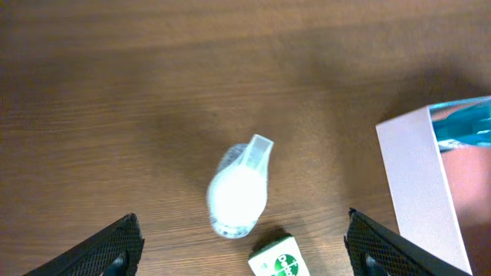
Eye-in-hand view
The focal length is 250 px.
In image space, the end effector points at the green Dettol pack at <277, 261> after moving down.
The gap from the gripper tips to the teal Listerine bottle at <462, 130> is around 220 mm.
The approach depth from the fingertips to the green Dettol pack at <277, 261> is about 116 mm.
To be in line with the green Dettol pack at <277, 261>, the fingertips should slide 35 mm to the right.
